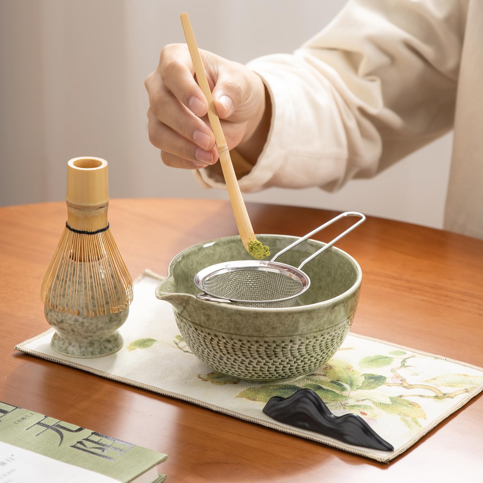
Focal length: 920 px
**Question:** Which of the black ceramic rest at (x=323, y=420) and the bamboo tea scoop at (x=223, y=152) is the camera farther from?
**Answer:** bamboo tea scoop

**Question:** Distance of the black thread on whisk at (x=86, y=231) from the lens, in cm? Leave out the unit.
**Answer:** 63.4

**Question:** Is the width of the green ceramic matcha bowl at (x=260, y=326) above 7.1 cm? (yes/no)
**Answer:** yes

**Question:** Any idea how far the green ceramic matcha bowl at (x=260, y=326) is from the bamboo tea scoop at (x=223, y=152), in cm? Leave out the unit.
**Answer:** 15.2

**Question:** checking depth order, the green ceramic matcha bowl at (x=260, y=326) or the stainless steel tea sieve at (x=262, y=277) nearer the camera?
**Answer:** green ceramic matcha bowl

